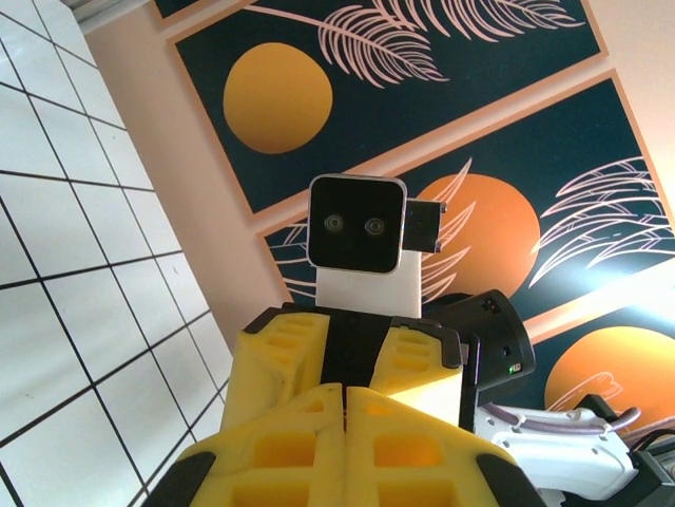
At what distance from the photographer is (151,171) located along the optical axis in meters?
0.695

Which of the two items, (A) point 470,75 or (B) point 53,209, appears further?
(A) point 470,75

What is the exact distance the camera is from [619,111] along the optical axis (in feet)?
2.138

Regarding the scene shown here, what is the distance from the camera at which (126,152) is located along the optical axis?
1.952 feet

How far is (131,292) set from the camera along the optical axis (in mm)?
467

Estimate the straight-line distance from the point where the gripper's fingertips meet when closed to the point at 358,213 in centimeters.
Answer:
10.0

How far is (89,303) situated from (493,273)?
0.576 meters

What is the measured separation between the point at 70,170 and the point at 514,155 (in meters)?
0.620

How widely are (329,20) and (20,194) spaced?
1.693ft

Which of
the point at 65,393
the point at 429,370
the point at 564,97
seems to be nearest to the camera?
the point at 429,370

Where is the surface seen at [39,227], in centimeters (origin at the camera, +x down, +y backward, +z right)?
(-2.5, -37.3, -26.7)

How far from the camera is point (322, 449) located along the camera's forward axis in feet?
0.215

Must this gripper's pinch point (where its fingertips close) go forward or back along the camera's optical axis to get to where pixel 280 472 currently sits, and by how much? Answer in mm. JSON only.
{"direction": "back", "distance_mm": 34}

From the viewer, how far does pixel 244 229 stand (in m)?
0.701

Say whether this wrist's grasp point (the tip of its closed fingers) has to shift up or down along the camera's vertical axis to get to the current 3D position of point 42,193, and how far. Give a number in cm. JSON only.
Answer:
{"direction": "up", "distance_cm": 9.4}

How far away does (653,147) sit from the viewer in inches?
25.76

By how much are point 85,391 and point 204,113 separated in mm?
489

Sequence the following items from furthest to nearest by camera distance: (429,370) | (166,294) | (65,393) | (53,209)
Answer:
(166,294) > (53,209) > (65,393) > (429,370)

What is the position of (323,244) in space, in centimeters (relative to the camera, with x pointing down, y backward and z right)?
(-0.5, -18.2, -0.5)

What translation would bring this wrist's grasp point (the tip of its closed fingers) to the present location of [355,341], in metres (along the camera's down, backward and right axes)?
(0.003, -0.086, 0.007)

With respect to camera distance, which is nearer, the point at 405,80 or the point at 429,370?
the point at 429,370

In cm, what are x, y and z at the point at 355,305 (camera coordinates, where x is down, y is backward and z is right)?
(2.3, -19.5, 1.0)

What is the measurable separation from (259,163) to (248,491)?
2.197 ft

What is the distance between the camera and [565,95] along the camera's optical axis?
65.3 cm

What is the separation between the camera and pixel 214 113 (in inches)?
27.08

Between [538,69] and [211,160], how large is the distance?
21.47 inches

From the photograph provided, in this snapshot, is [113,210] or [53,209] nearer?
[53,209]
